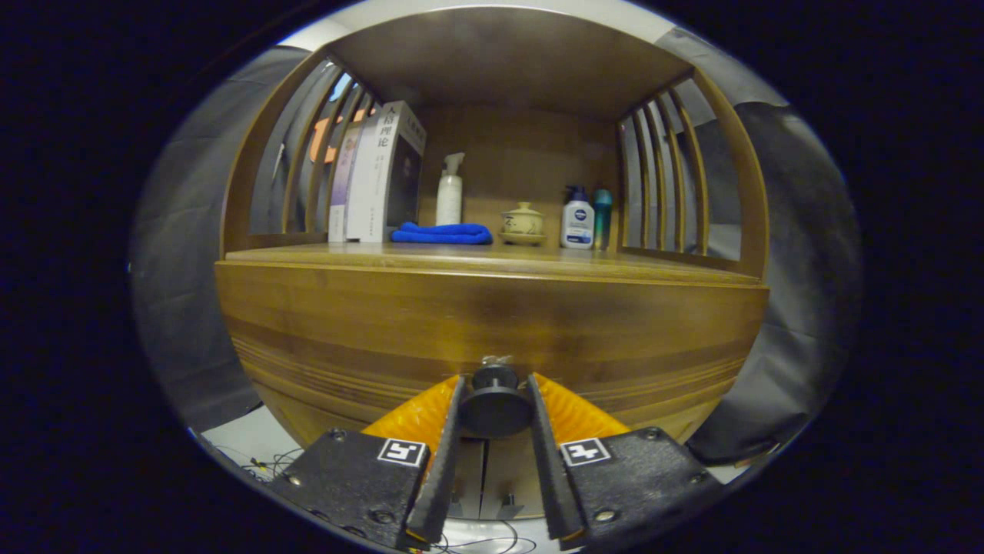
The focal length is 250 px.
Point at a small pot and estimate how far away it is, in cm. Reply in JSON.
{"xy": [520, 220], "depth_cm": 39.9}
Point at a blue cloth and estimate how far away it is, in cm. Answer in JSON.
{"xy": [466, 233], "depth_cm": 33.4}
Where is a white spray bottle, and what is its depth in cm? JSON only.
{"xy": [449, 185], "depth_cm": 42.0}
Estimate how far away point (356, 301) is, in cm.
12.5
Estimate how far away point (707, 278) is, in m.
0.132
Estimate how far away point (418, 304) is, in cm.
12.7
